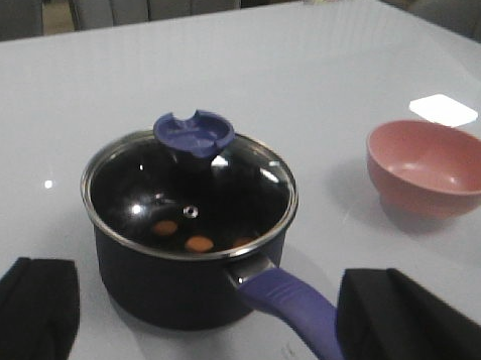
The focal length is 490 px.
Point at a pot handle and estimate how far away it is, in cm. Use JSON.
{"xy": [272, 291], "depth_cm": 31.2}
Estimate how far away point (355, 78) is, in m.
0.781
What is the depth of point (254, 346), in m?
0.381
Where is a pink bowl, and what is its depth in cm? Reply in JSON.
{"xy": [429, 168], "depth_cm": 55.4}
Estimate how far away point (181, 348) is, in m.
0.378
